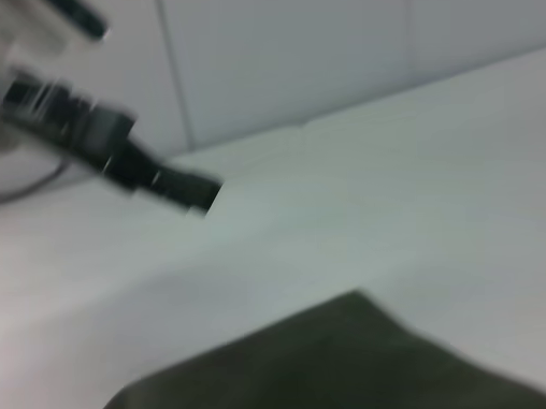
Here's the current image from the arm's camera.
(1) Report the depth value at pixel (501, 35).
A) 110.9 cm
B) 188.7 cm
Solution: A
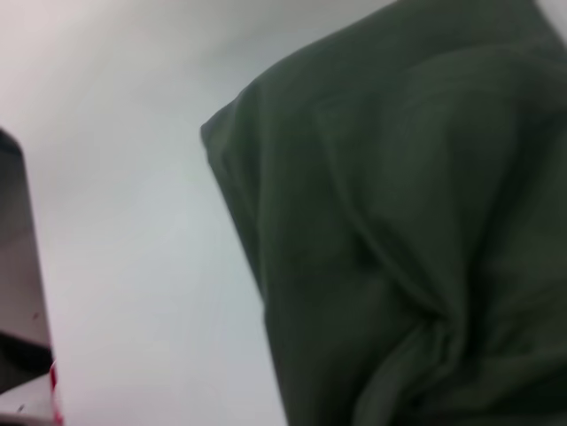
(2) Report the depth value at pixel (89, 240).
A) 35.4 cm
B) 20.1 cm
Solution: A
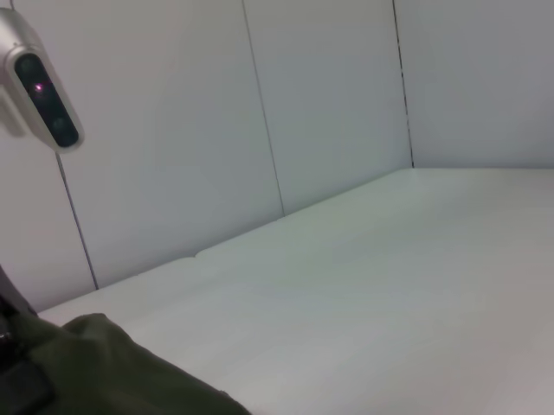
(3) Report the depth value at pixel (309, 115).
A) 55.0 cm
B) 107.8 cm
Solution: B
